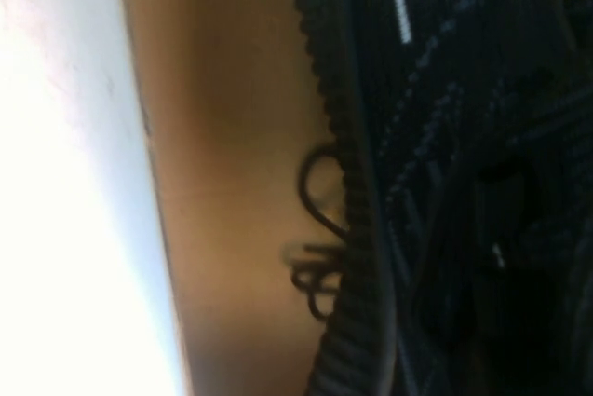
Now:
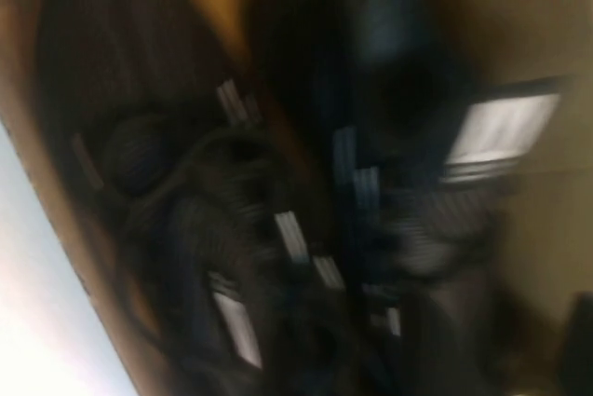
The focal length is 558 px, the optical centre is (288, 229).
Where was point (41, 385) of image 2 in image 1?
[24, 229]
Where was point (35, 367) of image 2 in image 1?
[24, 209]
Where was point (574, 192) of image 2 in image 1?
out of view
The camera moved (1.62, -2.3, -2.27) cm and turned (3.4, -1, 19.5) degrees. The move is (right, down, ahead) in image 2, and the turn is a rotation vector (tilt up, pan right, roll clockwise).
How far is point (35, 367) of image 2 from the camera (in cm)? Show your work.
In image 1: (24, 209)
Lens distortion: small
With the camera's turn undone = (24, 209) rotated by (-3.4, 1, -19.5) degrees = (49, 329)
Parallax in y = 329 - 367 = -38 px
Pixels from centre = 329 - 229 = 100 px
Depth = (focal length * move down - pixels from centre * move ahead) / parallax = (558 * (-2.3) - 100 * (-2.27)) / (-38) = (-1283.4 - (-227)) / (-38) = -1056.4 / (-38) = 27.8 cm
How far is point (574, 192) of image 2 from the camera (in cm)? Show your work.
In image 1: out of view, so can't triangulate
Depth by eye ~ 27.3 cm
